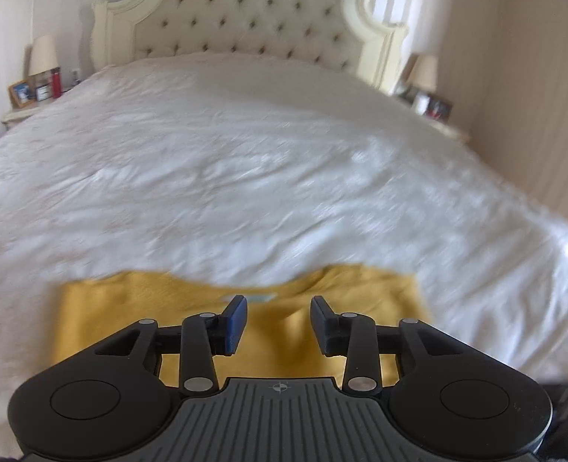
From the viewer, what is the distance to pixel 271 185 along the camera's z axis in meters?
0.47

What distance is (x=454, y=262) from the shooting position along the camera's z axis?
0.40 m

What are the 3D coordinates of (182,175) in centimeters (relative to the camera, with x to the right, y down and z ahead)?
(-18.1, -10.0, 46.4)

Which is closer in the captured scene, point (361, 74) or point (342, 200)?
point (342, 200)

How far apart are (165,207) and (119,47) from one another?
1.38 metres

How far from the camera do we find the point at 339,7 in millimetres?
1116

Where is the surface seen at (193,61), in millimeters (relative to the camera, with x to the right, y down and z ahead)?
(-424, -805, 1081)

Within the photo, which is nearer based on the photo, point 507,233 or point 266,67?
point 507,233

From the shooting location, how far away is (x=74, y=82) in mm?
1116

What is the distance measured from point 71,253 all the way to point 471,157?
1127 millimetres

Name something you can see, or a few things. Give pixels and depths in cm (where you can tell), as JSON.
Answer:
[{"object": "big bed", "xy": [268, 169], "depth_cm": 52.0}, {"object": "lamp", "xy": [43, 55]}]

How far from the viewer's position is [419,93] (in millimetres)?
1451

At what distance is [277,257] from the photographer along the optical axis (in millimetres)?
351

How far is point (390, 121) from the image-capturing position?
0.93 metres

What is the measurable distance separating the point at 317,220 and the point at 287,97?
2.300 ft

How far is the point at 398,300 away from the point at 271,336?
17.0 centimetres

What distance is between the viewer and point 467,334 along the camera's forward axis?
29.6 centimetres

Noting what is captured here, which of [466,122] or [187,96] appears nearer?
[187,96]
